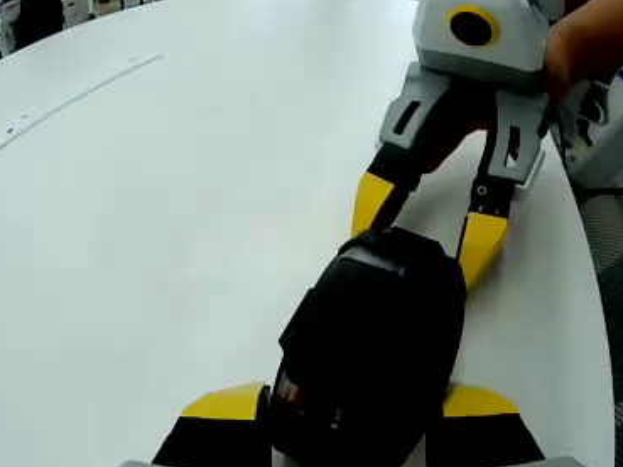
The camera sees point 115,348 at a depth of 16.0 centimetres.
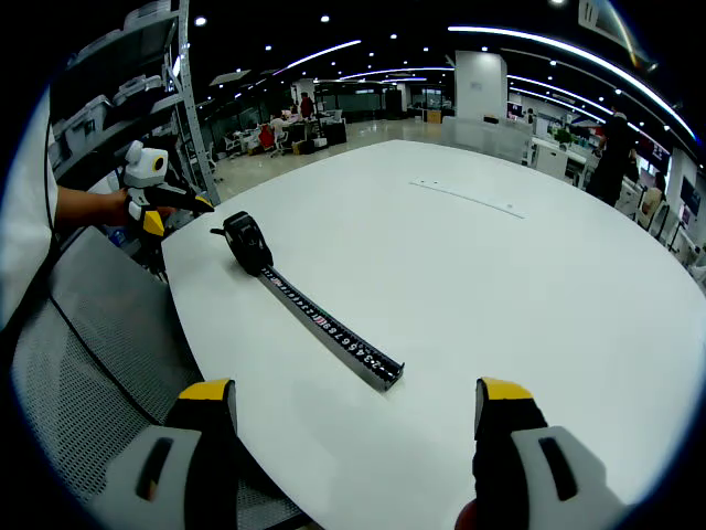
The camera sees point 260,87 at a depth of 436.2 centimetres.
